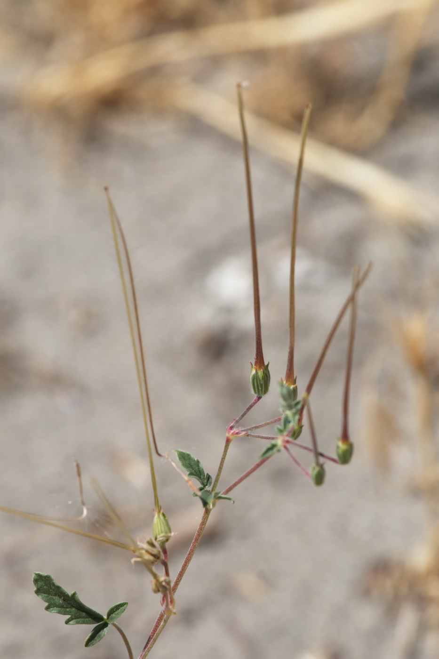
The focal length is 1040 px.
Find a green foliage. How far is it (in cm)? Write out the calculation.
Location: (75, 607)
Edges: (32, 580), (108, 627)
Size in pixels = √((108 - 32)² + (627 - 580)²) = 89 px
Actual size ≈ 1.6 cm
Distance = focal length · actual size / size in pixels = 1040 · 1.6 / 89 = 18.7 cm
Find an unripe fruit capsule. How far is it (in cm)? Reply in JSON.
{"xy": [161, 528], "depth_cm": 18.7}
